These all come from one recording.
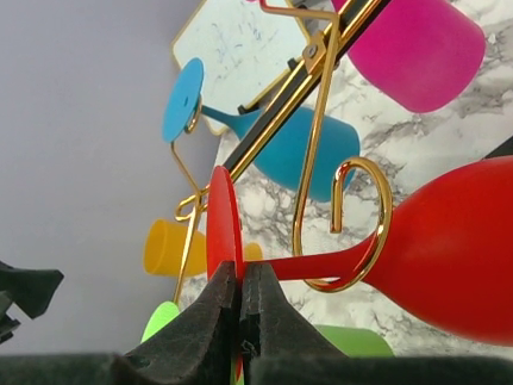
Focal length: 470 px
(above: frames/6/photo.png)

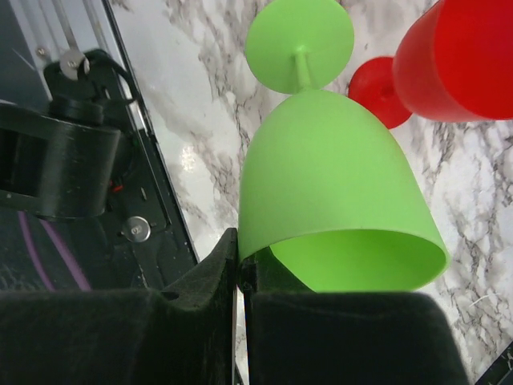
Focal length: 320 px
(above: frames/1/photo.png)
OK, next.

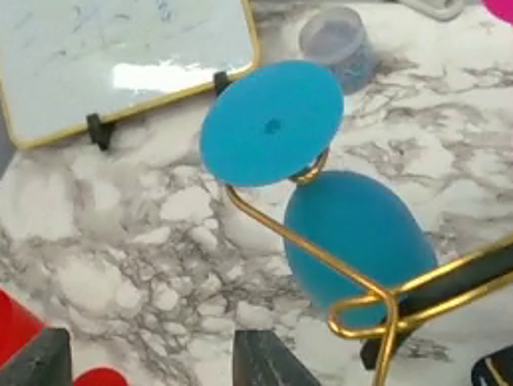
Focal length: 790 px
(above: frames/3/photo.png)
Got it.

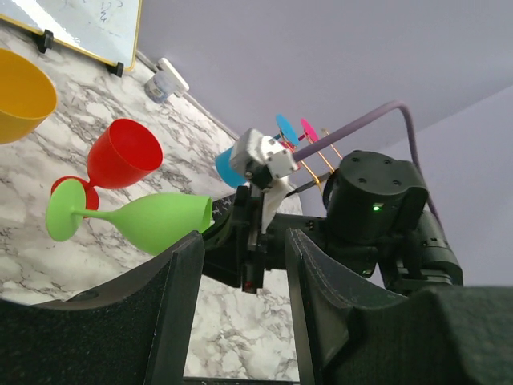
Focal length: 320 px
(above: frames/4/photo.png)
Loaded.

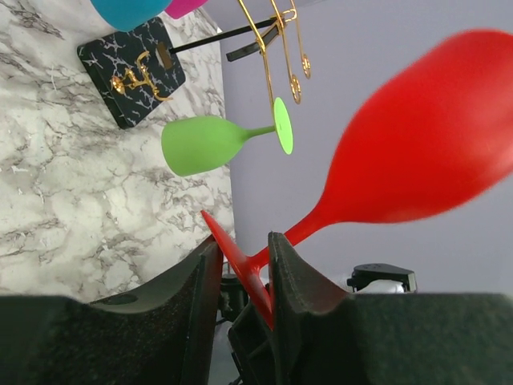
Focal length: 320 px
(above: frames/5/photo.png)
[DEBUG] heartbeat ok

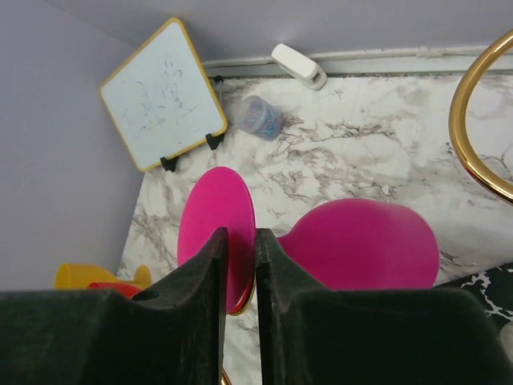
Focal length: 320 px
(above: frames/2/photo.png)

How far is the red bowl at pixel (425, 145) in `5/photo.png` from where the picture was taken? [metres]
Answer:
0.138
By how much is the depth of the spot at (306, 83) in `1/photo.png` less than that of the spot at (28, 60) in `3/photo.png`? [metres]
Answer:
0.653
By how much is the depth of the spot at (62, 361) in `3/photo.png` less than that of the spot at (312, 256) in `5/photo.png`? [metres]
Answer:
0.758
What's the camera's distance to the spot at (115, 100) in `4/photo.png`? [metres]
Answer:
0.666
